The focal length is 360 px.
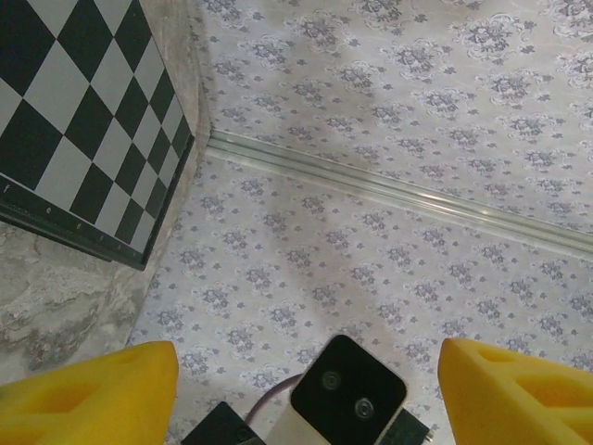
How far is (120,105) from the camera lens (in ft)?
0.93

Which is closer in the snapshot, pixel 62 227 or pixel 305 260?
pixel 62 227

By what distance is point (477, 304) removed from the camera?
2.361ft

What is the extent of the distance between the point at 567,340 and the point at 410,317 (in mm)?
325

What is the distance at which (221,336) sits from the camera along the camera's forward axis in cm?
64.9

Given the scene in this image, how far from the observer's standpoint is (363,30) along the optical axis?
0.45 meters

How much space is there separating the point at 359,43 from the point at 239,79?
212mm

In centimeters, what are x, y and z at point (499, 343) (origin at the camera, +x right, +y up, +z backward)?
(38.6, -23.4, -69.9)

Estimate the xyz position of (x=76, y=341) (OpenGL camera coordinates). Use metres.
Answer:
(-0.248, -0.131, -0.398)

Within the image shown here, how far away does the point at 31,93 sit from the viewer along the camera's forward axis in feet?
0.64

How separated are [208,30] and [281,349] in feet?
1.73

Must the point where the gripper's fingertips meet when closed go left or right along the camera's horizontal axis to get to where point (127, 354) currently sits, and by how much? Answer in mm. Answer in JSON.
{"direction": "left", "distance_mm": 41}

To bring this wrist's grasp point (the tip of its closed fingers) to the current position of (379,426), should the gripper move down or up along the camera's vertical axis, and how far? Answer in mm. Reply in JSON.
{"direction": "down", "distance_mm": 52}

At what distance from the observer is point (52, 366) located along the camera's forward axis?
36.3cm

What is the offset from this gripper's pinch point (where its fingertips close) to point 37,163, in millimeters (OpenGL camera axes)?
(-158, 70, -121)

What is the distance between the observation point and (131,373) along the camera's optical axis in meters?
0.07

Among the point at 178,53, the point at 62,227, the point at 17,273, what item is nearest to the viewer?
the point at 62,227

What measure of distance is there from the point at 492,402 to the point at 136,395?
0.07 metres

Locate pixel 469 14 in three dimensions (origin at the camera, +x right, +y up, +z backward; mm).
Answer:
(187, 231, -399)

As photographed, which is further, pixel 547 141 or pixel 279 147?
pixel 279 147

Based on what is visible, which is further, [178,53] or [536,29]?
[178,53]

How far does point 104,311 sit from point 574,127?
67.4 cm

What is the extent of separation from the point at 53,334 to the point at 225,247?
1.218 feet

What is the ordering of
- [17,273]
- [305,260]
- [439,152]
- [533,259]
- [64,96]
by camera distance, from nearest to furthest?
[64,96]
[17,273]
[439,152]
[305,260]
[533,259]

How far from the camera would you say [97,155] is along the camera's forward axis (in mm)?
271

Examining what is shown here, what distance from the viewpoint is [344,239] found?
2.406ft

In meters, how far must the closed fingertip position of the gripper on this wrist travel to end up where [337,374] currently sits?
0.07
